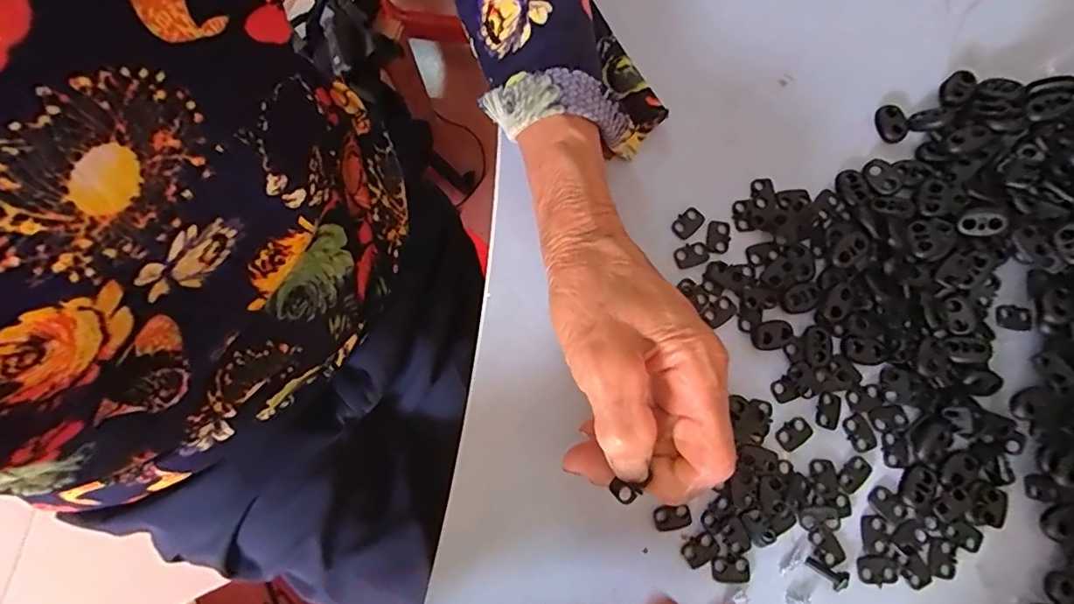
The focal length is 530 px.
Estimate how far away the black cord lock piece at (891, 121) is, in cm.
29.9
